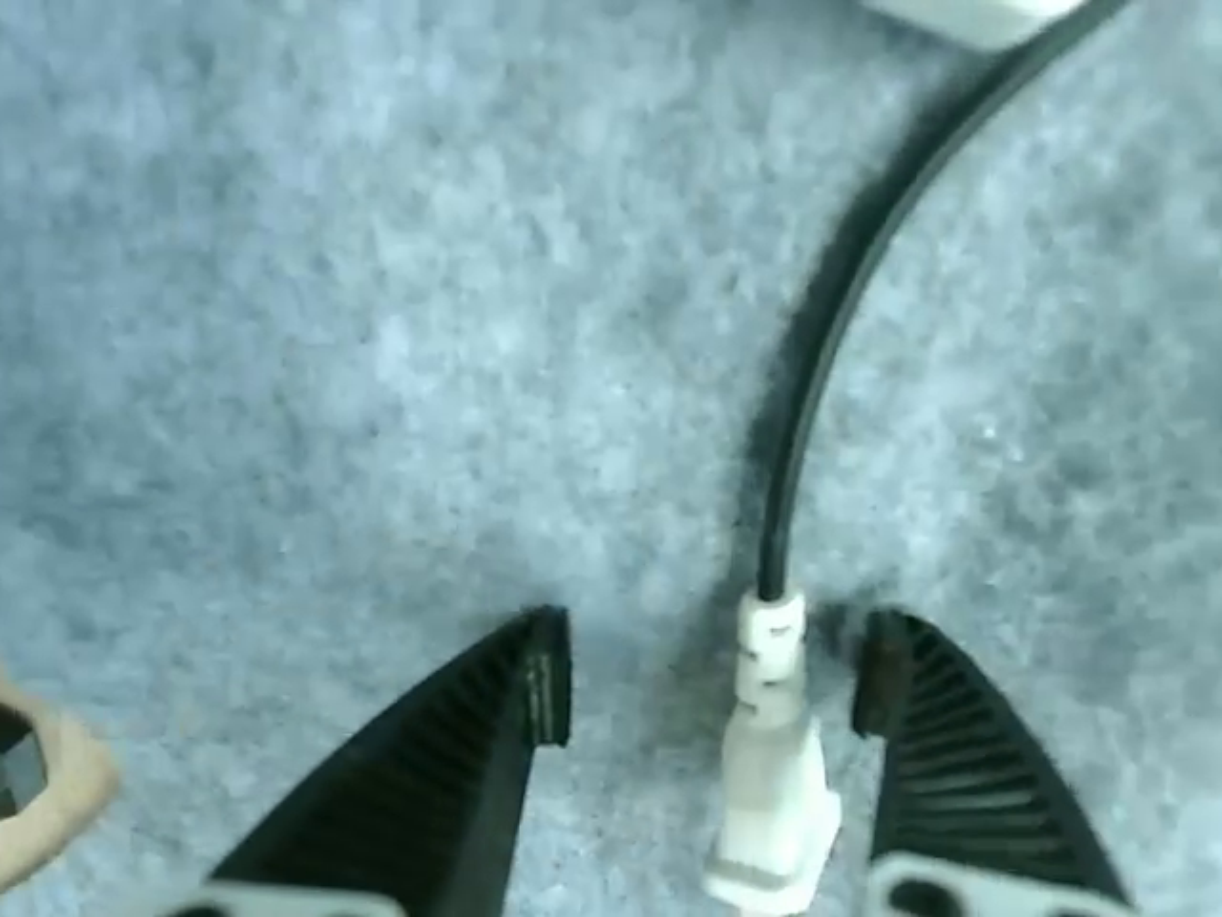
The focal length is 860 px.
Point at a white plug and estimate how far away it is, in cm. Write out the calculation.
Pixel: (774, 812)
Edge pixels: (722, 748), (824, 762)
Apparent size = √((824 - 722)² + (762 - 748)²) = 103 px
True size ≈ 1.4 cm
Depth = focal length · true size / apparent size = 860 · 1.4 / 103 = 11.7 cm
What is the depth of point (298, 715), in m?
0.139
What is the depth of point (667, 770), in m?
0.131
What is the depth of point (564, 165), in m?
0.096
